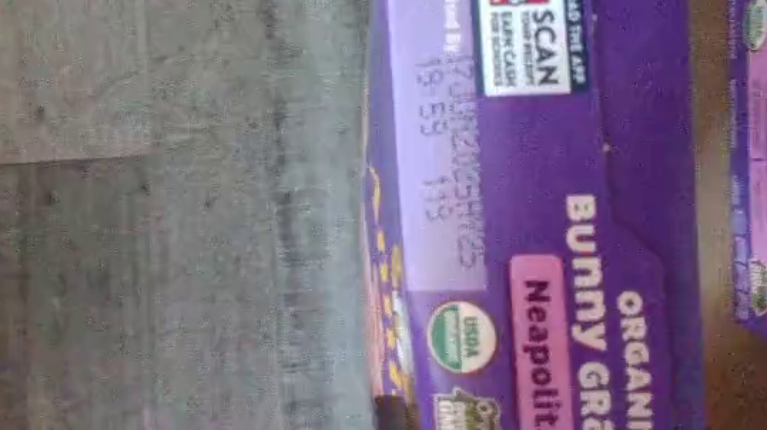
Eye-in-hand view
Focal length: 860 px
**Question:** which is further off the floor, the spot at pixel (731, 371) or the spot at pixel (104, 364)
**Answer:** spot at pixel (731, 371)

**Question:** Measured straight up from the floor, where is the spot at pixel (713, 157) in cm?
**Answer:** 7.7

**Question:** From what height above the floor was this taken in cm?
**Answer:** 42.7

